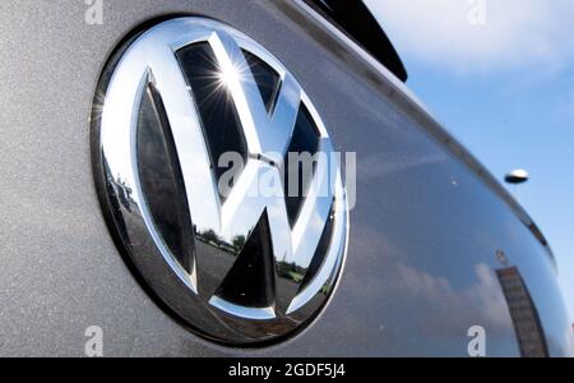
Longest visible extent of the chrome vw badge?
Approx. 0.112m.
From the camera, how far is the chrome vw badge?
Approx. 0.290m.
